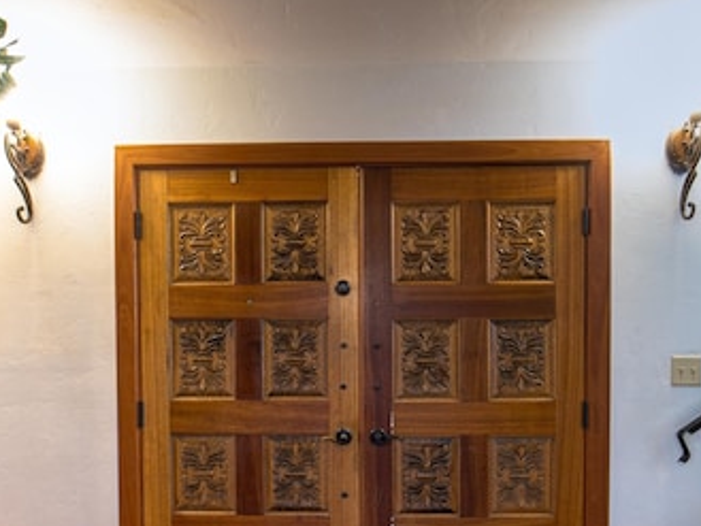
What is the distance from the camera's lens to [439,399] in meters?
2.21

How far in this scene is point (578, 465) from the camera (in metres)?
2.15

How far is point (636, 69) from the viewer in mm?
2318

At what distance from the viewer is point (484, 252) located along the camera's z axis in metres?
2.26

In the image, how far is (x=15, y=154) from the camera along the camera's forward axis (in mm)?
2229

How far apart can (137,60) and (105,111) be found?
0.25 meters

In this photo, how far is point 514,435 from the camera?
2.17 m

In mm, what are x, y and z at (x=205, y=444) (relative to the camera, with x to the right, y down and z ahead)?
(-600, 762, 2203)

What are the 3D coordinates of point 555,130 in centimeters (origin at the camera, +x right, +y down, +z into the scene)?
(83, -52, 231)

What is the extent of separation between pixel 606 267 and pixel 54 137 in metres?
2.31

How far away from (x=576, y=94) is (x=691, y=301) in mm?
960

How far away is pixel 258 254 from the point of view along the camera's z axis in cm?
227

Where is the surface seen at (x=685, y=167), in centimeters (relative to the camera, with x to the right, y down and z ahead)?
(133, -36, 224)

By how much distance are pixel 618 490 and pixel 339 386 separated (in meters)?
1.22

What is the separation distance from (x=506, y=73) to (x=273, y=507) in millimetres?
2007

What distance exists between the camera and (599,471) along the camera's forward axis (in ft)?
6.99

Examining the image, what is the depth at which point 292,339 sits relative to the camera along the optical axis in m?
2.23

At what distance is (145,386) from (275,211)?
90 cm
